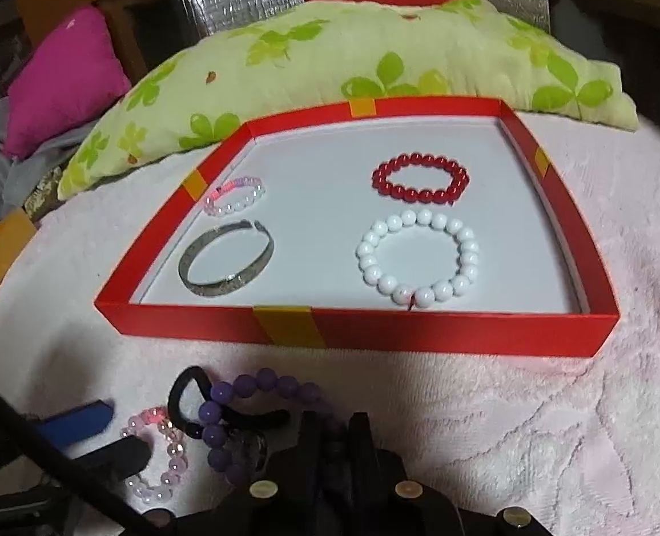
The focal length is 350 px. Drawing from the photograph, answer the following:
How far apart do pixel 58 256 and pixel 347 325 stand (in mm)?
383

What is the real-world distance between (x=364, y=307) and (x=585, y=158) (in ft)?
0.873

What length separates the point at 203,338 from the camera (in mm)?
170

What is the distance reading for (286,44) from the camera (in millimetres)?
372

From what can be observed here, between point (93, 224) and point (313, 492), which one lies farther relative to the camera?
point (93, 224)

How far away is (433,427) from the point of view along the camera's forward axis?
117mm

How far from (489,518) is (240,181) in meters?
0.285

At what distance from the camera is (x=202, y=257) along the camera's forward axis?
0.221m

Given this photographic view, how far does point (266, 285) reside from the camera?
0.188 m

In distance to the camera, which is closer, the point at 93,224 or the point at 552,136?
the point at 552,136

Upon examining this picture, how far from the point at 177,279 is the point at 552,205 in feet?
0.785

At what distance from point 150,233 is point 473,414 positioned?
22.7 cm

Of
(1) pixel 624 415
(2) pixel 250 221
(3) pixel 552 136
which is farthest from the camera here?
(3) pixel 552 136

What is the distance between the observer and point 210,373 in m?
0.157

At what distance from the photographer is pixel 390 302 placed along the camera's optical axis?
162 millimetres

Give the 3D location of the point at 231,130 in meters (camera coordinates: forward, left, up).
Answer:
(0.410, 0.122, 0.178)

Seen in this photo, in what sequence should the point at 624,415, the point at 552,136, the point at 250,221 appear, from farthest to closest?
the point at 552,136 → the point at 250,221 → the point at 624,415

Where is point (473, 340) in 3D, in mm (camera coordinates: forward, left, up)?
(128, -57, -27)

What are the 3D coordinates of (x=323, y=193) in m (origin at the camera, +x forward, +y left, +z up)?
(0.245, 0.005, 0.053)

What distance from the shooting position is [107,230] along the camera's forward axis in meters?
0.324

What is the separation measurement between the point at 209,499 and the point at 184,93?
469mm

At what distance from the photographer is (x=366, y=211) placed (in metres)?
0.218

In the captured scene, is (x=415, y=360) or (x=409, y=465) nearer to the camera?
(x=409, y=465)
